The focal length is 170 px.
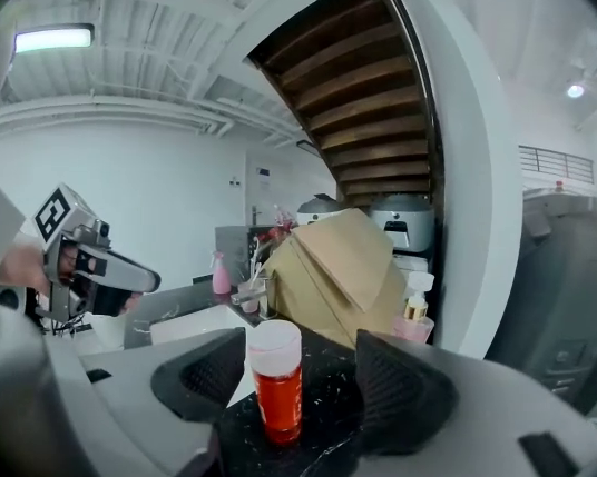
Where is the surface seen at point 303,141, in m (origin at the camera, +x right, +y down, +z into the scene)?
(0.081, -1.715, 2.746)

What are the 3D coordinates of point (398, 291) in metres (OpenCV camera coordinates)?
(0.418, 0.223, 0.621)

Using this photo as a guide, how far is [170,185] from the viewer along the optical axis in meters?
1.869

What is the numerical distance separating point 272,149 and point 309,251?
320.0 centimetres

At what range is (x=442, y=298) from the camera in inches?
37.86

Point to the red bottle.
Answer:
(277, 379)

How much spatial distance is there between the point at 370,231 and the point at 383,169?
170.3 centimetres

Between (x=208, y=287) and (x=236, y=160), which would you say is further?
(x=236, y=160)

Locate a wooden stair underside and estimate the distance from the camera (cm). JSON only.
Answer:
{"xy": [369, 103], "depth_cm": 127.0}

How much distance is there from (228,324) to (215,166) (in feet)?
7.972

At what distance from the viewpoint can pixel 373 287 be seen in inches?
16.18

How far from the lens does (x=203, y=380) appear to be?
4.8 cm

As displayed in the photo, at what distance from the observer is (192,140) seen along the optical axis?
1980 mm

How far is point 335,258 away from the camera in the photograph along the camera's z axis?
0.409 metres

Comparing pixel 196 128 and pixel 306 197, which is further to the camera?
pixel 306 197

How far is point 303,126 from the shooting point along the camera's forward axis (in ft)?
5.565

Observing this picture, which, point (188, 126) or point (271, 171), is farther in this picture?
point (271, 171)

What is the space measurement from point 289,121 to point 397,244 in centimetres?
232.2

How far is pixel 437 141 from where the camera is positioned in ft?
5.177
